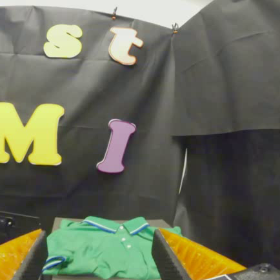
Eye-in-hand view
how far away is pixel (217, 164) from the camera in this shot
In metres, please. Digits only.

0.899

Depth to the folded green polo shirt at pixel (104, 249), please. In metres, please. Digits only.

0.419

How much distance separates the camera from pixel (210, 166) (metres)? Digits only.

0.941

